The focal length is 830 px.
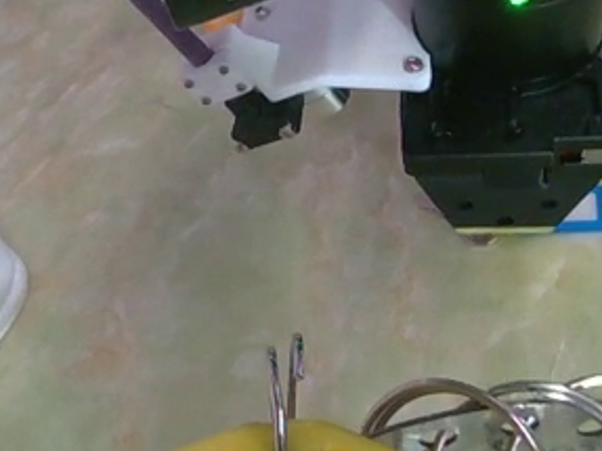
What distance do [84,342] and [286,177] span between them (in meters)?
0.122

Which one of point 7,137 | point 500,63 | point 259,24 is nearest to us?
point 500,63

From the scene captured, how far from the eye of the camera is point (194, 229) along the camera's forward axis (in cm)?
39.9

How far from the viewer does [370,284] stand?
34.5cm

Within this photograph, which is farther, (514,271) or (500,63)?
(514,271)

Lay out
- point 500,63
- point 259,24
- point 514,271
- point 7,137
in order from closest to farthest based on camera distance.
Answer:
point 500,63
point 259,24
point 514,271
point 7,137

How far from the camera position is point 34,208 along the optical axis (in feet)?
1.482

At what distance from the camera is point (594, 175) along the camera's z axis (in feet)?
0.820

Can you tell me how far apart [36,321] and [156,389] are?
0.084m

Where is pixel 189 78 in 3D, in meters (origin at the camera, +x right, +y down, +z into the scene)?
(-0.036, -0.048, 0.263)

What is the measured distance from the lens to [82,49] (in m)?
0.553

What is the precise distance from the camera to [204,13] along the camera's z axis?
0.182 meters

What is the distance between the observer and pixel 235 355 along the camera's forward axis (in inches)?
13.49

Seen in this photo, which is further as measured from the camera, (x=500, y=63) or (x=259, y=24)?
(x=259, y=24)

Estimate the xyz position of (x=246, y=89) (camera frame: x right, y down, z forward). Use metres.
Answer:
(-0.018, -0.044, 0.260)

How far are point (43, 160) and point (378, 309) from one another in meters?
0.245

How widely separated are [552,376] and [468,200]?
2.69 inches

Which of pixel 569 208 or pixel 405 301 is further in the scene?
pixel 405 301

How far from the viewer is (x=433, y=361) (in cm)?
31.2

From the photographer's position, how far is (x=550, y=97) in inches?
9.56

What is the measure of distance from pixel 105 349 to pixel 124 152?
0.133 metres

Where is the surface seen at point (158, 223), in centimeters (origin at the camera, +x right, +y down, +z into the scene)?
(-7.1, -0.1, 41.1)

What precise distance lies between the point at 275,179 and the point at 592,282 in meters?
0.158
